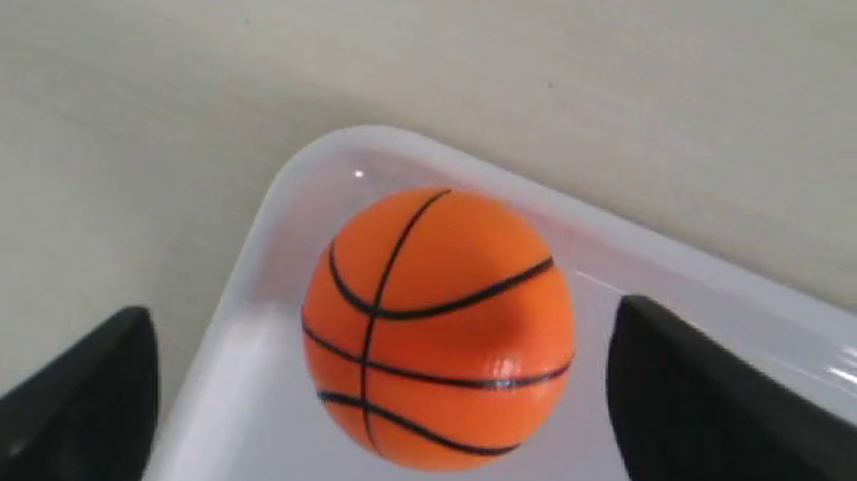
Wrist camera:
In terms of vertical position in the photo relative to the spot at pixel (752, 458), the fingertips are further up.
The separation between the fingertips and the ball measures 1.7 centimeters.
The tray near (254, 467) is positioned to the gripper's left.
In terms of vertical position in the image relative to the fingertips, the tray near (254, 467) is further down.
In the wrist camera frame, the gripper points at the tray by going down.
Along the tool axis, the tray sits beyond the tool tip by 5.8 centimeters.
